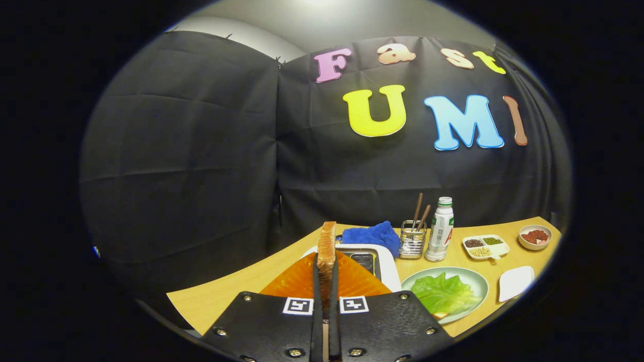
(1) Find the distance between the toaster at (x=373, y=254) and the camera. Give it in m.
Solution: 0.199 m
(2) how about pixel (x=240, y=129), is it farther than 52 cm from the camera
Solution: Yes
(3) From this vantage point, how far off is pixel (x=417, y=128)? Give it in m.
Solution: 0.629 m
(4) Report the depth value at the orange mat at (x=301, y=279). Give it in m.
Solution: 0.090 m
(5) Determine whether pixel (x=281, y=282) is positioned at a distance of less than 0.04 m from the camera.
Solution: No
